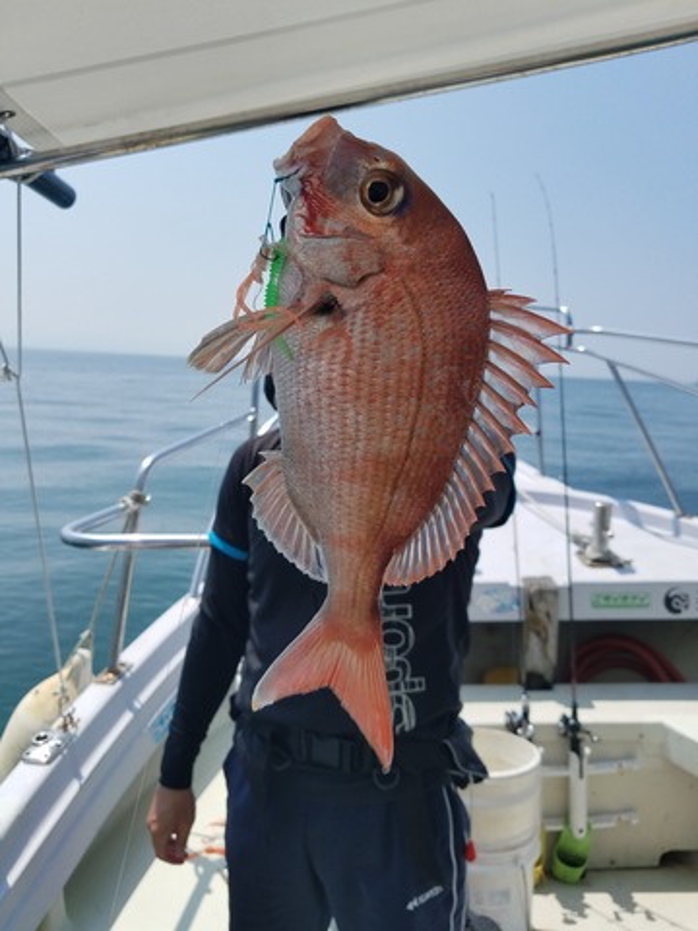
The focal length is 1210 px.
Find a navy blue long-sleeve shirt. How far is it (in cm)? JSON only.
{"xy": [289, 602], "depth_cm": 180.2}
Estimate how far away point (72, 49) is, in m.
1.537
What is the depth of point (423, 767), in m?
1.761
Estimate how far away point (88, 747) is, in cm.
240.7
